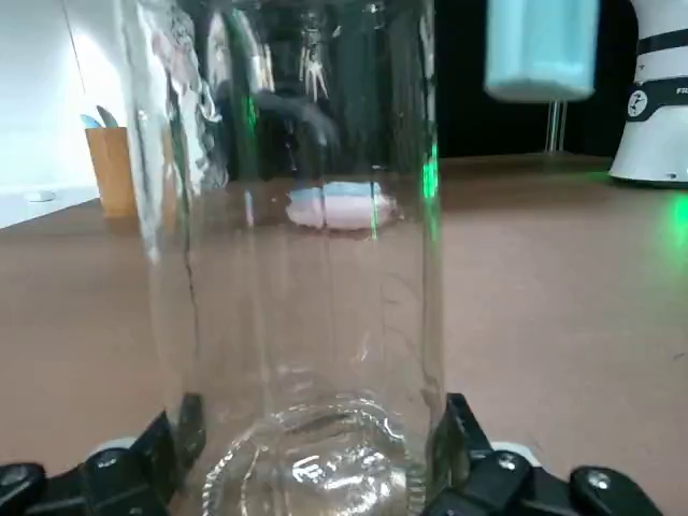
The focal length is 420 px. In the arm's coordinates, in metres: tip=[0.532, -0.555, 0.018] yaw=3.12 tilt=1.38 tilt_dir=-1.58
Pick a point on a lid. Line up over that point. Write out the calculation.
Lid: pixel (540, 48)
Spot straight below the gripper: (323, 399)
Offset right in the picture ~ 0.139 m
Offset up in the picture ~ 0.161 m
Picture right, in the arm's axes = (cos(yaw), sin(yaw)) = (cos(3.12), sin(3.12)) = (-1.000, 0.022)
Picture up, in the arm's axes = (-sin(yaw), cos(yaw)) = (-0.022, -1.000)
Move = offset right * picture right + offset up * picture up = 0.139 * (-1.000, 0.022) + 0.161 * (-0.022, -1.000) = (-0.143, -0.158) m
Goal = tip + move = (0.532, -0.555) + (-0.143, -0.158) = (0.389, -0.713) m
Length of the move = sqrt((-0.143)**2 + (-0.158)**2) = 0.213 m
Lined up already (within 0.02 m)? 0.213 >= 0.02, so no
